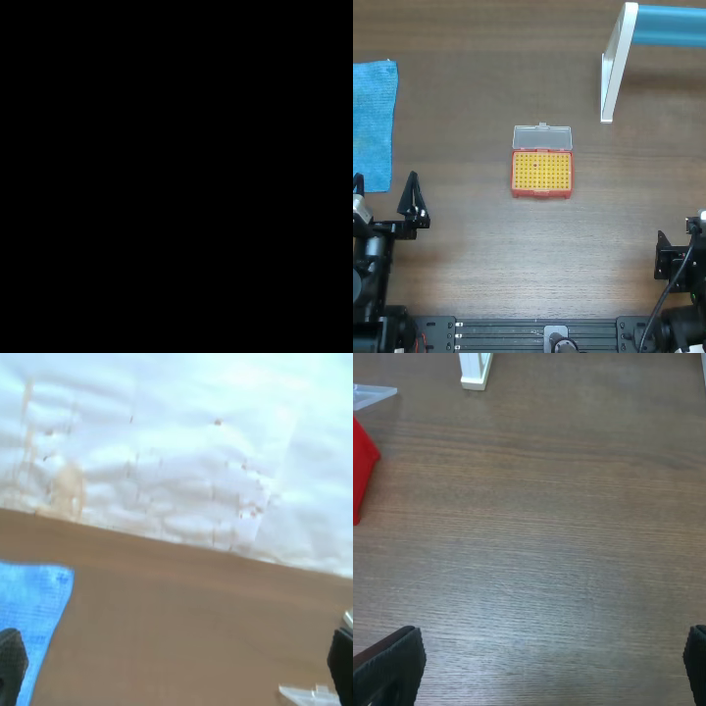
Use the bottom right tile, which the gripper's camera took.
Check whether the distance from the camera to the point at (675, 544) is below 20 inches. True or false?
true

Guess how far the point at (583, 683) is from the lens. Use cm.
24.9 centimetres

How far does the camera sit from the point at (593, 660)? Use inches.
10.1 inches

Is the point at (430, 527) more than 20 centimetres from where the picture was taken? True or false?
true

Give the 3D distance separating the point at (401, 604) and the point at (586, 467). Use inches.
8.4 inches

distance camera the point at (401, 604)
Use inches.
10.9 inches

